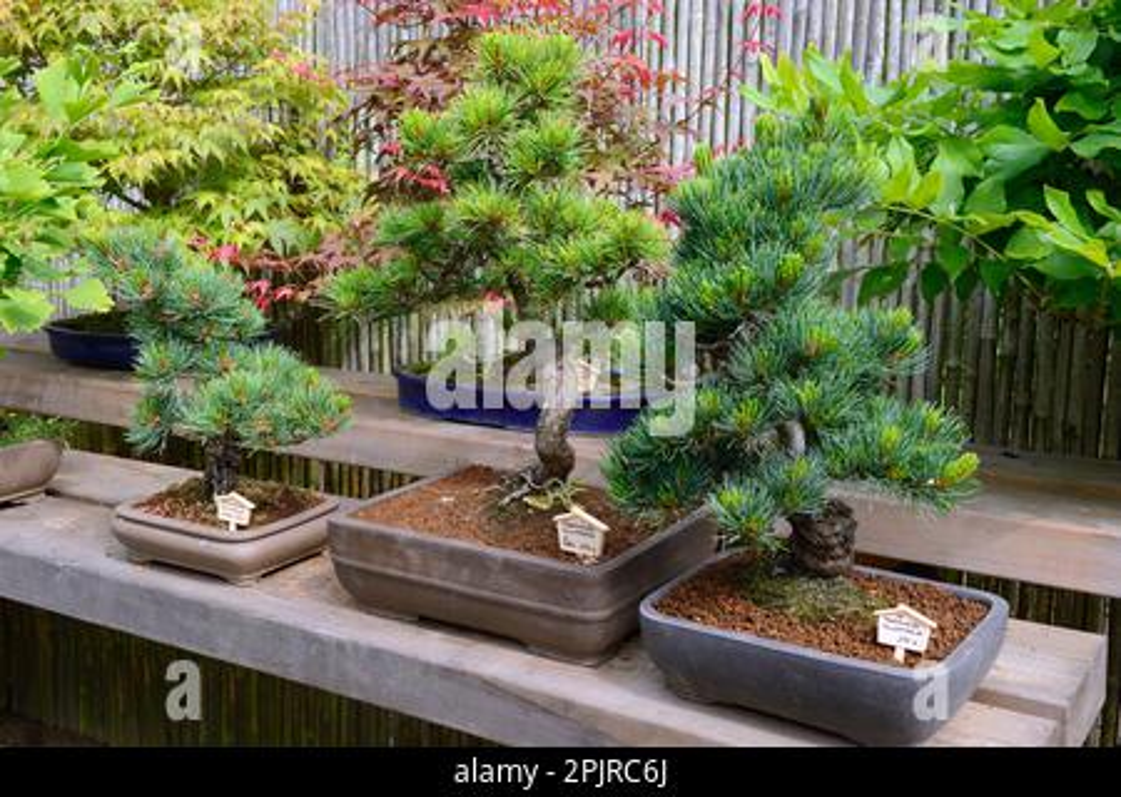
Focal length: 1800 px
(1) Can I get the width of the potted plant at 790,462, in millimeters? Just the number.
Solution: 356
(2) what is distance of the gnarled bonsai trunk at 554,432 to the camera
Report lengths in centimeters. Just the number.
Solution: 209.0
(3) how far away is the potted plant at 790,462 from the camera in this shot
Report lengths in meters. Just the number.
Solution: 1.754
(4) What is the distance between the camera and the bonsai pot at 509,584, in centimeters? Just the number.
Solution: 193.4
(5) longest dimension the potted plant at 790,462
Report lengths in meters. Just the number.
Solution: 0.610
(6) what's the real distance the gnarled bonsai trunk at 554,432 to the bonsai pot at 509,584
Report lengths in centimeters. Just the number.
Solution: 22.8
